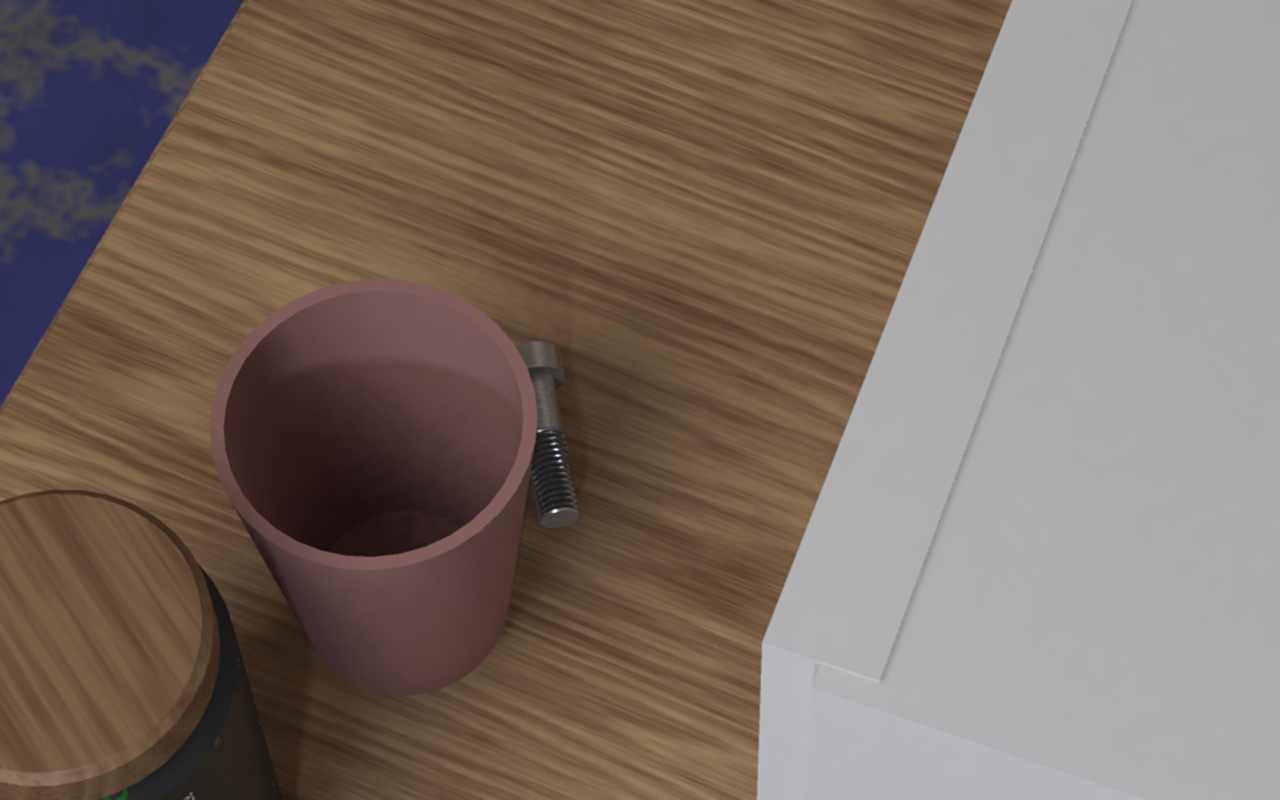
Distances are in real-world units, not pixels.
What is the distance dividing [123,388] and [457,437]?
101 millimetres

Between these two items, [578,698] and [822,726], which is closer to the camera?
[822,726]

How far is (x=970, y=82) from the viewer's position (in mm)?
921

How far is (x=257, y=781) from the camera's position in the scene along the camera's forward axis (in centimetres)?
77.3

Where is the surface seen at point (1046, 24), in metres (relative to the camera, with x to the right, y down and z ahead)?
(0.055, -0.051, 0.494)

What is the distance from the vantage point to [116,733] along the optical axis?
70.8 centimetres

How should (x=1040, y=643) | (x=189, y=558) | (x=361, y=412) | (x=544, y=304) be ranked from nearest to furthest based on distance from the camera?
1. (x=1040, y=643)
2. (x=189, y=558)
3. (x=361, y=412)
4. (x=544, y=304)

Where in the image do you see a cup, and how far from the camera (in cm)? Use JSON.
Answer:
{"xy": [382, 472], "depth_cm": 84.9}

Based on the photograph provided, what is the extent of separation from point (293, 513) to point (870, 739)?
1.283ft

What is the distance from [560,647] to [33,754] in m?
0.176

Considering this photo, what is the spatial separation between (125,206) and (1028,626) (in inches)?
19.48

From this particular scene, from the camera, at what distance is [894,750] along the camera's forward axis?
45.7 centimetres

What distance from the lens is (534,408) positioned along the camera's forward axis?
0.776 meters

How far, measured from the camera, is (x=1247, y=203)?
48.1cm

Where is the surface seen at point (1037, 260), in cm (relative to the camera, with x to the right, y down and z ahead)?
(5.2, -1.8, 47.8)

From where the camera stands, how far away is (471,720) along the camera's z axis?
0.842 meters

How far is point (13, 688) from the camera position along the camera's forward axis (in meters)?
0.713
